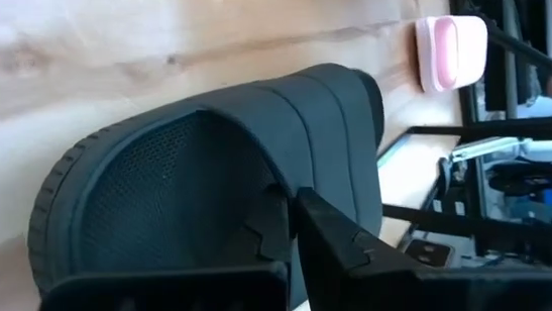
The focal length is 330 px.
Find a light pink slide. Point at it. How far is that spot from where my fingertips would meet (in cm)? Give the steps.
Where the fingertips would meet: at (292, 197), depth ≈ 11.0 cm
Light pink slide: at (451, 35), depth ≈ 41.6 cm
Ahead = object depth − fingertip depth = 41.6 − 11.0 = 30.6 cm
Right of the fingertips ≈ 23.3 cm
Down from the fingertips ≈ -15.3 cm
Distance = √(ahead² + right² + down²) = √(30.6² + 23.3² + (-15.3)²) = 41.4 cm
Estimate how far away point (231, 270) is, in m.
0.036
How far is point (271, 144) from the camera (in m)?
0.104
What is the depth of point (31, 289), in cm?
10.3
